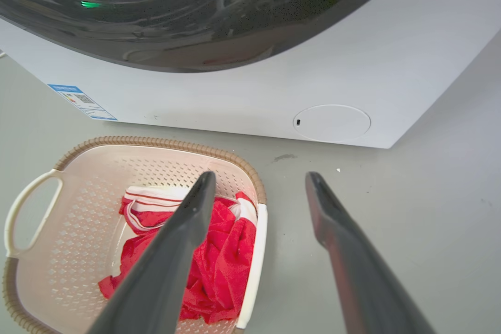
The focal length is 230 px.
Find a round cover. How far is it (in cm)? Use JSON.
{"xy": [331, 122], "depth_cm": 36.8}
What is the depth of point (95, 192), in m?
0.382
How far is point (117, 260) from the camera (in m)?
0.394
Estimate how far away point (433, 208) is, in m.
0.381
